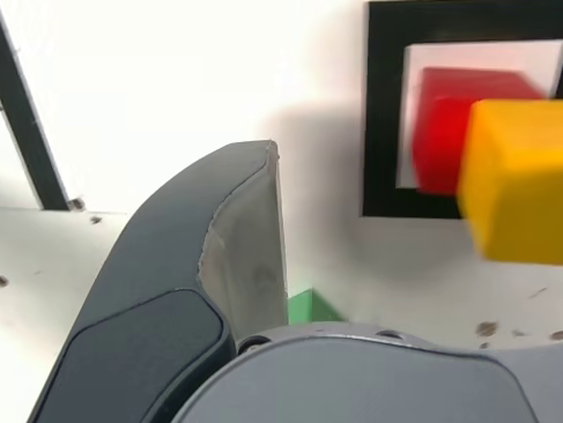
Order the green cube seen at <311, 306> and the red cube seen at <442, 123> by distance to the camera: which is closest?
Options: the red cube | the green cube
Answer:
the red cube
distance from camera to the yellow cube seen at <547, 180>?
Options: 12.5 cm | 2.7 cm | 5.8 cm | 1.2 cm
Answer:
12.5 cm
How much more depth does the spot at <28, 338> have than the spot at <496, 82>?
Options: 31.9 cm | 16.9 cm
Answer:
16.9 cm
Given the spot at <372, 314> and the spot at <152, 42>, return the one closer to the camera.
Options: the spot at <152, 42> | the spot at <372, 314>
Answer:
the spot at <152, 42>
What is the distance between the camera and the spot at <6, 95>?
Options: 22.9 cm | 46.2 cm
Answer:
22.9 cm
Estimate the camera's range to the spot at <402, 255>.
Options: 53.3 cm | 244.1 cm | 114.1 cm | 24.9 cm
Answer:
24.9 cm
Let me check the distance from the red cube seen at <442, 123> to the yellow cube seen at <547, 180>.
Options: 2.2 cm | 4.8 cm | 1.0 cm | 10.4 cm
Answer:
4.8 cm
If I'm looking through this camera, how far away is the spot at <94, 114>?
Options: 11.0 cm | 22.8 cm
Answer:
22.8 cm
